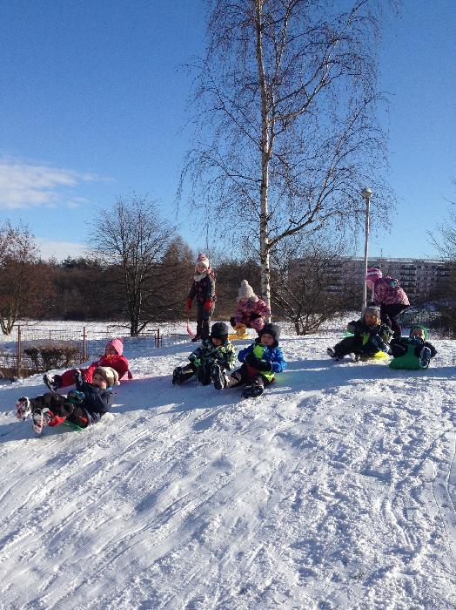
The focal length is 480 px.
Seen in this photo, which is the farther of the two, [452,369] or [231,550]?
[452,369]

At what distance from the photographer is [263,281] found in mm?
11281

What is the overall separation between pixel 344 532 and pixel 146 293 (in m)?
25.5

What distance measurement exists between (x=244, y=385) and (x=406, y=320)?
20.1 metres

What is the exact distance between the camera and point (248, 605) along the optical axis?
112 inches

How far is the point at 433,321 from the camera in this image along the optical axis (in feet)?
75.2

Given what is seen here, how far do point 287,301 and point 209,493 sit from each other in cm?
2103

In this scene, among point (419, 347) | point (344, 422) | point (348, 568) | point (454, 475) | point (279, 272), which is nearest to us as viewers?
point (348, 568)

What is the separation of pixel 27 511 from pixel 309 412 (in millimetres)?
3032

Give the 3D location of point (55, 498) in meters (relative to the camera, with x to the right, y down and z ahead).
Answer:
(-1.50, 1.68, 4.19)

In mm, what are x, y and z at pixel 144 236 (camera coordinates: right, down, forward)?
(-4939, -4060, 28688)

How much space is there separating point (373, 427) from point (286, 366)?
2652 millimetres

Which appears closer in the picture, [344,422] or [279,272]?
[344,422]

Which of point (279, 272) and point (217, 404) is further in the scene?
point (279, 272)

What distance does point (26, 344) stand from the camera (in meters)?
18.7

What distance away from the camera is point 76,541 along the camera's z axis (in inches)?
141

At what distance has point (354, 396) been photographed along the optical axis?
5949 mm

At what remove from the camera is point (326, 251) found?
86.8ft

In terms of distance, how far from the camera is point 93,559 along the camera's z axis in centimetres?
337

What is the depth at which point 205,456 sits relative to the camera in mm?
4652

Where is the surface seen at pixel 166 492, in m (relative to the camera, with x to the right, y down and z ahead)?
(-0.52, 1.59, 4.09)

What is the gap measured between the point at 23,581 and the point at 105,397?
267cm

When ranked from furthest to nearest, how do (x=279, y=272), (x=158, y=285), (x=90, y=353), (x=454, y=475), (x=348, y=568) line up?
(x=158, y=285)
(x=279, y=272)
(x=90, y=353)
(x=454, y=475)
(x=348, y=568)
